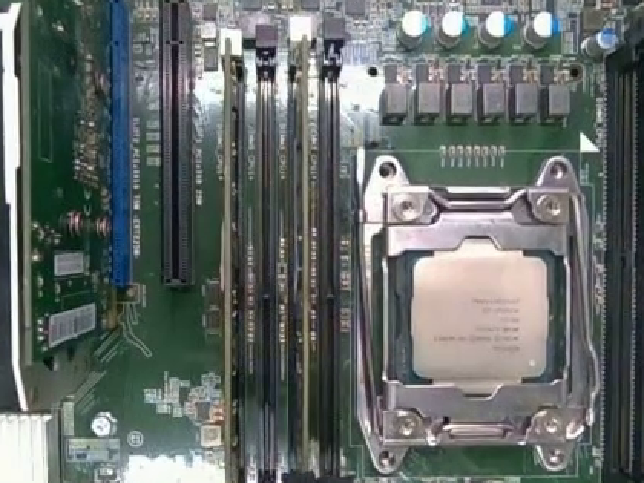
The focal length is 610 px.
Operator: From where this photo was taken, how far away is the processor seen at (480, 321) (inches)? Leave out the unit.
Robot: 7.7
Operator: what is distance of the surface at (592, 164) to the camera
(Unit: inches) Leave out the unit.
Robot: 8.1
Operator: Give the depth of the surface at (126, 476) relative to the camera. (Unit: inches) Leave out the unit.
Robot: 7.6
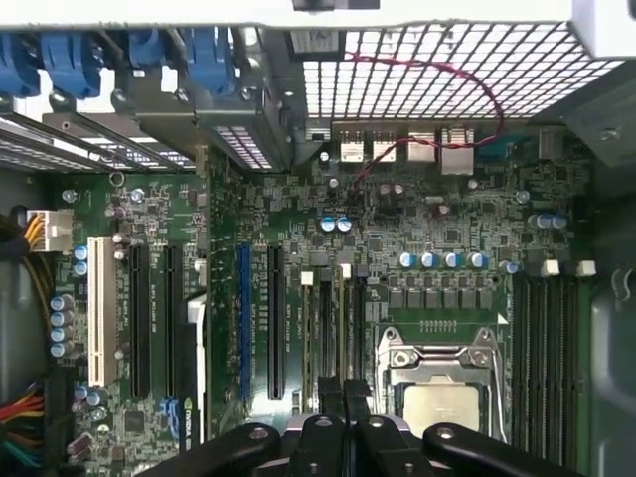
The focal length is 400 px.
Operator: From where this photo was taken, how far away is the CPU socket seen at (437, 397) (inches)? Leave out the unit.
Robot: 8.9
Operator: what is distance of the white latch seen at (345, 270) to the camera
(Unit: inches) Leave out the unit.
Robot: 8.6
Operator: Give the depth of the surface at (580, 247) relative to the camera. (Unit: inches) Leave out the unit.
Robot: 9.1
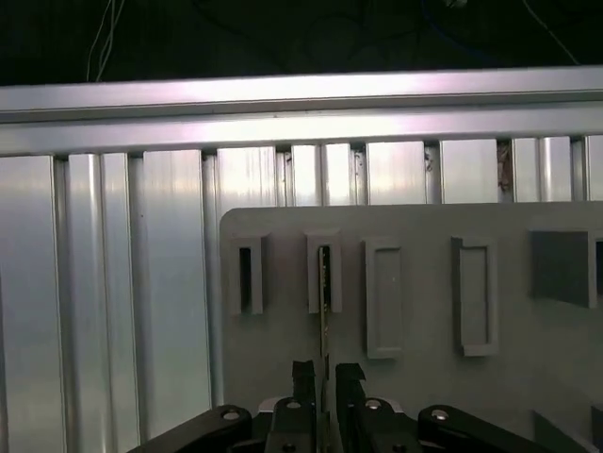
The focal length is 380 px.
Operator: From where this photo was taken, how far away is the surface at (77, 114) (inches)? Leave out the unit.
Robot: 7.8
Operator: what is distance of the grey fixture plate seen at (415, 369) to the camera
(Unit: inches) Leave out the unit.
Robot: 7.6
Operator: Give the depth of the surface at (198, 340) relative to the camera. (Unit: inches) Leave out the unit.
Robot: 7.8
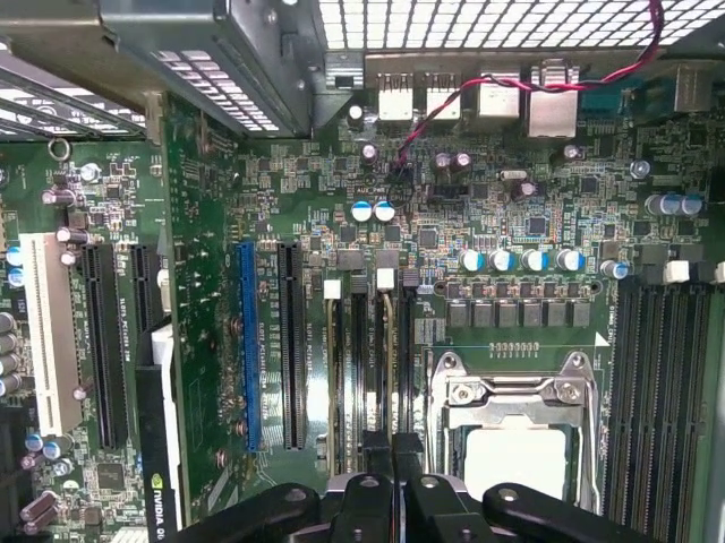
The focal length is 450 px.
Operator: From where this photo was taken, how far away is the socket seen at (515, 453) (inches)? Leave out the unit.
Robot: 7.6
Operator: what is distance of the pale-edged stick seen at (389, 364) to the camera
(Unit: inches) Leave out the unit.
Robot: 7.6
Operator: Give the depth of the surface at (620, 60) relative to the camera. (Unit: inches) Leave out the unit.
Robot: 6.0
